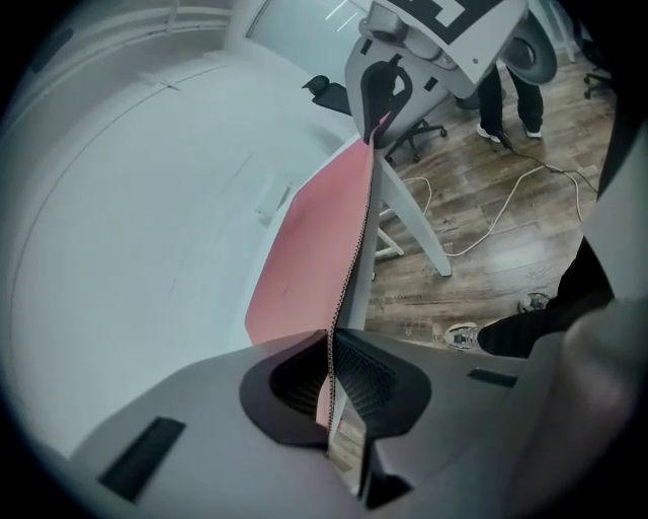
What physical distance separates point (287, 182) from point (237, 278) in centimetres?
65.4

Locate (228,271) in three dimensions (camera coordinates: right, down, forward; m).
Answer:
(-0.468, 0.065, 0.667)

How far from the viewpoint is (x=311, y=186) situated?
1.188 feet

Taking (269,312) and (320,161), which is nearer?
(269,312)

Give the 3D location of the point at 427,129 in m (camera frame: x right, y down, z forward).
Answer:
(0.907, -1.138, 0.955)

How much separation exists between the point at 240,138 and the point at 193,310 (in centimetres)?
107.3

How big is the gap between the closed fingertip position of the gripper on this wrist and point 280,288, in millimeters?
152

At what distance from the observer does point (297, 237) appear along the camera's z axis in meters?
0.27

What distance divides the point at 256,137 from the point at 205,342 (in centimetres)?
129.2

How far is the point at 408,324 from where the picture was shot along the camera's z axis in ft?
2.46

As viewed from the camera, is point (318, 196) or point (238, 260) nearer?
point (318, 196)

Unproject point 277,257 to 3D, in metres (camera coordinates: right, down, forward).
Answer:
(-0.102, 0.000, 0.321)

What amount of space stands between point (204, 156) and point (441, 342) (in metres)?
1.60

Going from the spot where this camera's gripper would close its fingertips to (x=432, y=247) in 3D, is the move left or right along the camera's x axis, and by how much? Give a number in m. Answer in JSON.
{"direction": "right", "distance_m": 0.377}

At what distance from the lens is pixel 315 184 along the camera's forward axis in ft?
1.09

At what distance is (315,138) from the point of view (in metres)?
1.24

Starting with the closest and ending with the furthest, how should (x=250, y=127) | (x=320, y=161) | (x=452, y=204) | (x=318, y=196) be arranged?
(x=318, y=196), (x=452, y=204), (x=250, y=127), (x=320, y=161)

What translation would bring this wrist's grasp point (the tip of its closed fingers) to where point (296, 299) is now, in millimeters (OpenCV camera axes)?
(-44, -2, 74)

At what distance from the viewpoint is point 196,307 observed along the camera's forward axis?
0.55 meters

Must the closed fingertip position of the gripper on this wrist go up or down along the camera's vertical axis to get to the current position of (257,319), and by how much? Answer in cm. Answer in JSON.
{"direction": "down", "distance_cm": 6.8}

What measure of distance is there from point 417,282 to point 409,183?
0.78m

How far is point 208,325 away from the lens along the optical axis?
0.56m

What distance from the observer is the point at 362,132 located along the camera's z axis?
13.7cm

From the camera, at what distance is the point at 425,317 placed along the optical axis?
2.255 feet

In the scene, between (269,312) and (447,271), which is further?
(447,271)

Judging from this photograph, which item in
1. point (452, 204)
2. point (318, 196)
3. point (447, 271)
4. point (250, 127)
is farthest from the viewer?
point (250, 127)

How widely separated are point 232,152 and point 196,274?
2.476 ft
